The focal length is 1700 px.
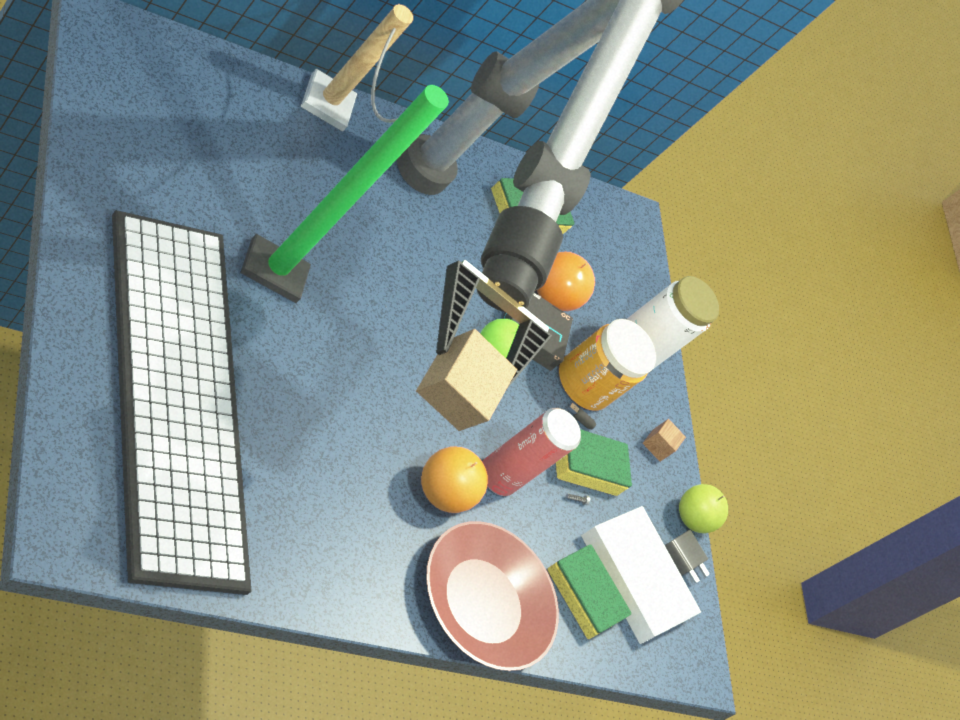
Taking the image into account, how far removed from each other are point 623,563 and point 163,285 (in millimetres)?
630

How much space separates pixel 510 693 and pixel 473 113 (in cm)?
128.6

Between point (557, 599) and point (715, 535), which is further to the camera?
point (715, 535)

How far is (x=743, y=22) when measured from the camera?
7.412ft

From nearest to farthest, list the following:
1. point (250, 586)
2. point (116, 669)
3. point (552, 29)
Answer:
point (250, 586) < point (552, 29) < point (116, 669)

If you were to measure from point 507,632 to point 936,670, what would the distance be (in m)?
2.070

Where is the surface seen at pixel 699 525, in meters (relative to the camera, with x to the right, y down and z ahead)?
(0.274, 0.206, 2.116)

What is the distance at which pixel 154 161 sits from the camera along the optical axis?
1936 millimetres

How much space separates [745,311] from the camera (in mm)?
3916

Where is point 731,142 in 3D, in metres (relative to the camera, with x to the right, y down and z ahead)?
(0.625, -0.540, 4.216)

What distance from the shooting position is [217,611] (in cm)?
169.9

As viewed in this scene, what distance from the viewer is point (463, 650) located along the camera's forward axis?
1821mm

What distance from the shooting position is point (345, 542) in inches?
72.09

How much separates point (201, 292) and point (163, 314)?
61 mm

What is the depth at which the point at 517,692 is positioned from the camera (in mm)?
3003

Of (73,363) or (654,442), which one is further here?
(654,442)

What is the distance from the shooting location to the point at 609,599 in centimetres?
197.6
